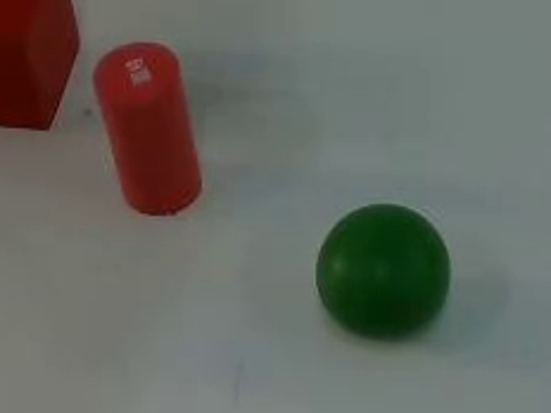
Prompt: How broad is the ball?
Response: 42 mm

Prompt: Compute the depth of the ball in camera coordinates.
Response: 445 mm

